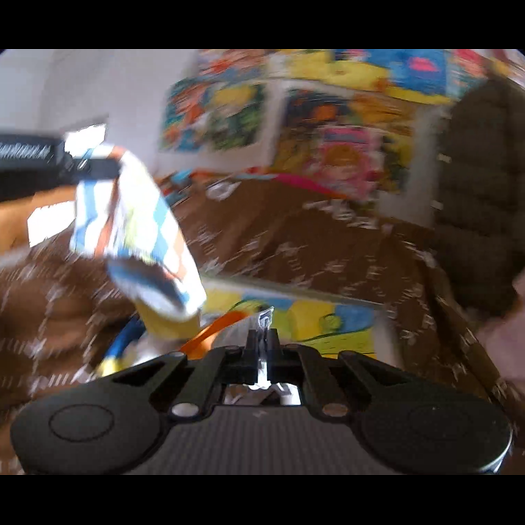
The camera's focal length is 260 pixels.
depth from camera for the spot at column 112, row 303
0.334 metres.
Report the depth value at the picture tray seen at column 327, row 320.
0.382 metres.
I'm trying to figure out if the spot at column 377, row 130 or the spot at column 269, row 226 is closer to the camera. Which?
The spot at column 269, row 226.
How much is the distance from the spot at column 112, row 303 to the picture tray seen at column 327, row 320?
0.330 metres.
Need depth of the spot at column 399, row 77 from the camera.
0.679 metres.
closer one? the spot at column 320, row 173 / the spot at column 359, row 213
The spot at column 359, row 213.
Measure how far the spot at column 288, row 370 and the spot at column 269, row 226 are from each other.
0.423 metres.
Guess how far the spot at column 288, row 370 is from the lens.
0.085 metres.
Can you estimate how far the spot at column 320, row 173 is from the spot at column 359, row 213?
0.388 metres.
